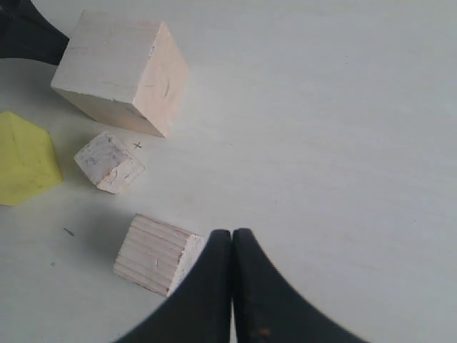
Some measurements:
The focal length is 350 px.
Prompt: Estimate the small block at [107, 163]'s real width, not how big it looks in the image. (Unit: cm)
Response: 5

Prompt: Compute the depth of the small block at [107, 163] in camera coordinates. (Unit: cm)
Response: 31

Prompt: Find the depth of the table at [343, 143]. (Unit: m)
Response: 0.32

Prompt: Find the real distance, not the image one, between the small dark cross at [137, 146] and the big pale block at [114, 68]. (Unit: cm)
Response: 9

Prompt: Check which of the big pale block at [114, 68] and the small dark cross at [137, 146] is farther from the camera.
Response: small dark cross

